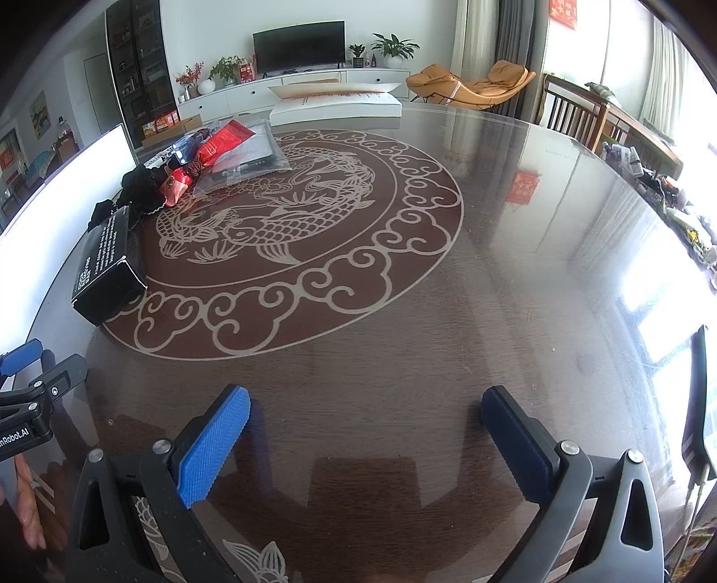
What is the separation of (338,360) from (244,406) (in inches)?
1.86

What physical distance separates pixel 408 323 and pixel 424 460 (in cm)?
6.7

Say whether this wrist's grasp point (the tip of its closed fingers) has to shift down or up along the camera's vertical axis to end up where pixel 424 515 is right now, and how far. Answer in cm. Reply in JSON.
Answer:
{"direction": "down", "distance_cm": 4.5}

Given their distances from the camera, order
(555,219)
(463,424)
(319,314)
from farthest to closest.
(555,219) > (319,314) > (463,424)

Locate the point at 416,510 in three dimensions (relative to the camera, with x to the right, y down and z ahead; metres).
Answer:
(0.021, 0.079, 0.086)

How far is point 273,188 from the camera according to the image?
0.22m

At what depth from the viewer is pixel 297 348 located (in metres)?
0.13

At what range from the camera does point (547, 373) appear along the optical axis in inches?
4.64

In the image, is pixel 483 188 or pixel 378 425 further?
pixel 483 188

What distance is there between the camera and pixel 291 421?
108 mm

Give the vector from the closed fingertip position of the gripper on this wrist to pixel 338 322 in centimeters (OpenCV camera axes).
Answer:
(-1.3, -2.9, 0.8)

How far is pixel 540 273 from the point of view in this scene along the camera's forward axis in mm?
159

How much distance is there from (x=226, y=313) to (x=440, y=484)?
13.6 centimetres

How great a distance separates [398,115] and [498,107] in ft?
7.42

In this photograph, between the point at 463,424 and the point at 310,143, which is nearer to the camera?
the point at 463,424

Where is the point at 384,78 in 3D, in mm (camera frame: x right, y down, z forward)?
(205, -2149, 1927)

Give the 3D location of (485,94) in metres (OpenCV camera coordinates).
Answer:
(0.869, -1.503, 1.371)

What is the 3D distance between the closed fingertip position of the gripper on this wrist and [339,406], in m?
0.02

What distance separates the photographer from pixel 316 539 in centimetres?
7.8

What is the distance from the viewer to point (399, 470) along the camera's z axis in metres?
0.10

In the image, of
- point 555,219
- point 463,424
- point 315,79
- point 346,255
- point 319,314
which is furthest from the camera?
point 315,79

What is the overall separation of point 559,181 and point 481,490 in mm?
349

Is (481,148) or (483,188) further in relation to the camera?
(481,148)

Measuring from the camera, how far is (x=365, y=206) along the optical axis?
7.73 inches

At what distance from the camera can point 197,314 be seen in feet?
0.46

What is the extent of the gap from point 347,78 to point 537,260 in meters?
2.75

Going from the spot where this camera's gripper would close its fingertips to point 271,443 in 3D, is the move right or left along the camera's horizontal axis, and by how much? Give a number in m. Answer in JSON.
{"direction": "left", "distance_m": 0.039}
